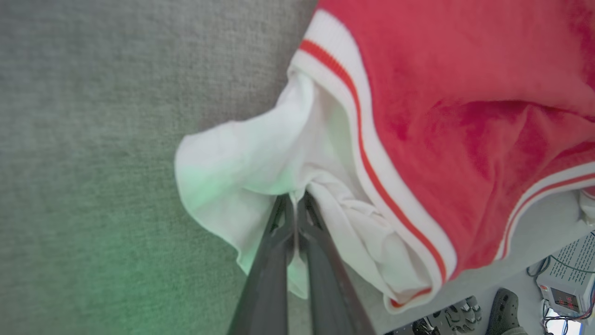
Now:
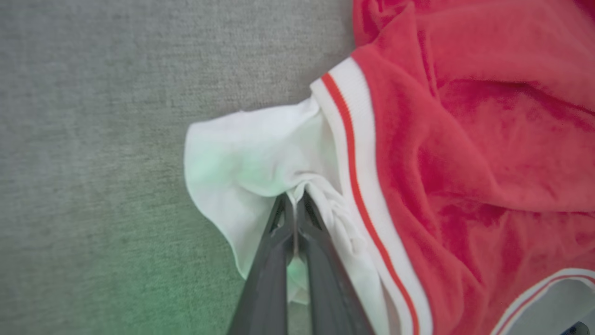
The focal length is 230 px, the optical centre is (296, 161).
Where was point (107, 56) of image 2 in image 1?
out of view
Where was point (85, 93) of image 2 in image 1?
out of view
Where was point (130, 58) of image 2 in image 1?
out of view
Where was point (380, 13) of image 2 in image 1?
out of view
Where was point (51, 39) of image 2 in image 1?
out of view
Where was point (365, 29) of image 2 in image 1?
out of view
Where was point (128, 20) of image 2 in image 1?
out of view
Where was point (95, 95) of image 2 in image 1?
out of view
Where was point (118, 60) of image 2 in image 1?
out of view
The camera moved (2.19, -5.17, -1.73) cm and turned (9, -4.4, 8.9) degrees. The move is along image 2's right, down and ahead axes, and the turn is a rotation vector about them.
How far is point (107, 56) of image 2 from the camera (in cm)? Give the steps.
Same point in image 1: out of view, so can't triangulate
Estimated depth ≈ 8.4 cm
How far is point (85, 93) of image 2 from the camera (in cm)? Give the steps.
Same point in image 1: out of view, so can't triangulate
Estimated depth ≈ 8.1 cm
